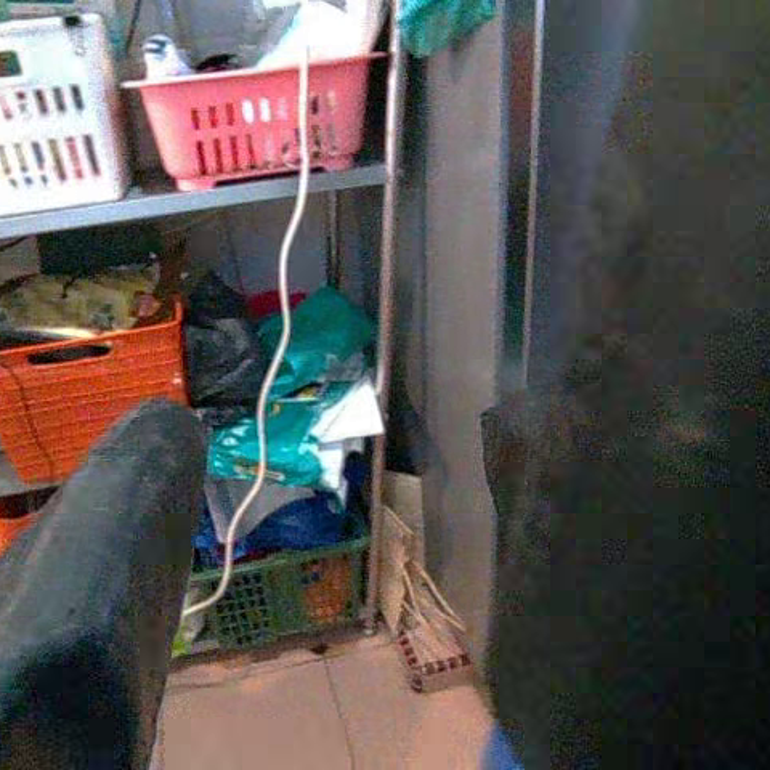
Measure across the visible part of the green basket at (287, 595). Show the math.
Real size ≈ 27.2 cm
Opposite edges: (206, 625), (363, 568)
Apparent size = √((363 − 206)² + (625 − 568)²) = 167 px
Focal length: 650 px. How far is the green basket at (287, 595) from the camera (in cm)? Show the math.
Distance = focal length × real size ÷ apparent size = 650 × 27.2 ÷ 167 = 105.9 cm
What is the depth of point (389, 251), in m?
0.859
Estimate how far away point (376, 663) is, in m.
1.100
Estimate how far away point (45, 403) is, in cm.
84.2
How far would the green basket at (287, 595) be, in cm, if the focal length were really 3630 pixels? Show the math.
Distance = focal length × real size ÷ apparent size = 3630 × 27.2 ÷ 167 = 591.2 cm
